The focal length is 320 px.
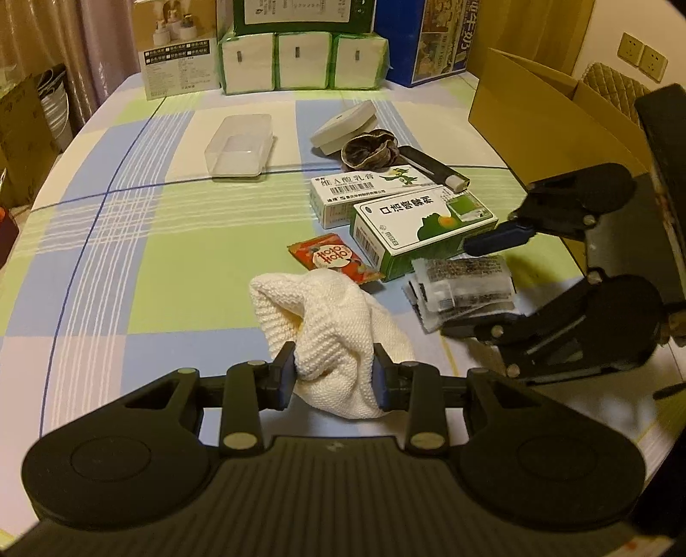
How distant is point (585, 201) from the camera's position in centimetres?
15.1

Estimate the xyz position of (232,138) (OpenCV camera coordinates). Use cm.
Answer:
(-10.5, -13.6, 29.5)

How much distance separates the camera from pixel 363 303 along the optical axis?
0.474ft

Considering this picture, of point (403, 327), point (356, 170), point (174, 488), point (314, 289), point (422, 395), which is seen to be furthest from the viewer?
point (356, 170)

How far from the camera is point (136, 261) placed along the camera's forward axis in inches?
8.98

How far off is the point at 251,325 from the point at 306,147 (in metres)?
0.221

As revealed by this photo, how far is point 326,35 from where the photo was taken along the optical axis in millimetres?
371

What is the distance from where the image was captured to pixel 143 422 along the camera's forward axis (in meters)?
0.059

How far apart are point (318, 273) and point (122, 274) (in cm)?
17.7

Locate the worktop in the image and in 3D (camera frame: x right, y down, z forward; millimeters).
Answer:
(128, 239), at (-185, -29, 241)

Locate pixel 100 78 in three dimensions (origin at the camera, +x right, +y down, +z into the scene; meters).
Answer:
(-1.078, -0.888, 0.956)

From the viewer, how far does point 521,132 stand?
317mm

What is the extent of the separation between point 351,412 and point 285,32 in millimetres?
470

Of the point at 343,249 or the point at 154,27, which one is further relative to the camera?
the point at 154,27

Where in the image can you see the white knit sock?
[330,325]

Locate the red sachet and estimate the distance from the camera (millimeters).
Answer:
(332, 259), 225 millimeters

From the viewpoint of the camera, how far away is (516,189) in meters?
0.334

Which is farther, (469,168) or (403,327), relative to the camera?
(469,168)

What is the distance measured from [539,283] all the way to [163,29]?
0.583 metres

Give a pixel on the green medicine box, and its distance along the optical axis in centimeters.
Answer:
(422, 233), 22.6 centimeters

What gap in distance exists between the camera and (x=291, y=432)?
0.165 m
